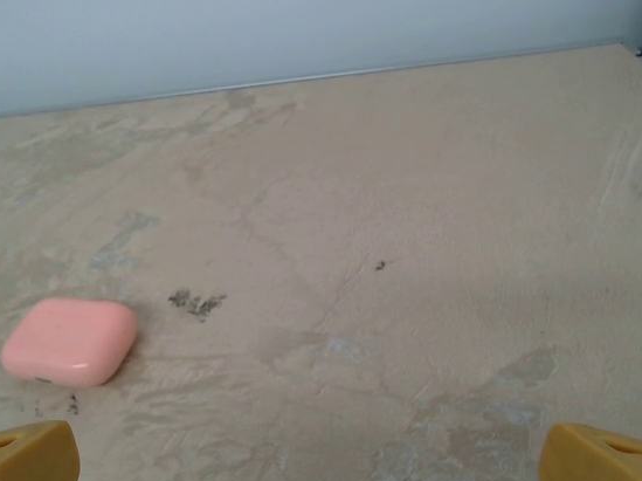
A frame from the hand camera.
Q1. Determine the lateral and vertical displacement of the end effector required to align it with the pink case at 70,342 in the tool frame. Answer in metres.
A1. 0.109 metres left, 0.049 metres down.

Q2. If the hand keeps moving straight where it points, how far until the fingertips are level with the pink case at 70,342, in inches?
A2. 4.1 inches.

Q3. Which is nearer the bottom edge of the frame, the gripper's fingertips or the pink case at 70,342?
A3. The gripper's fingertips.

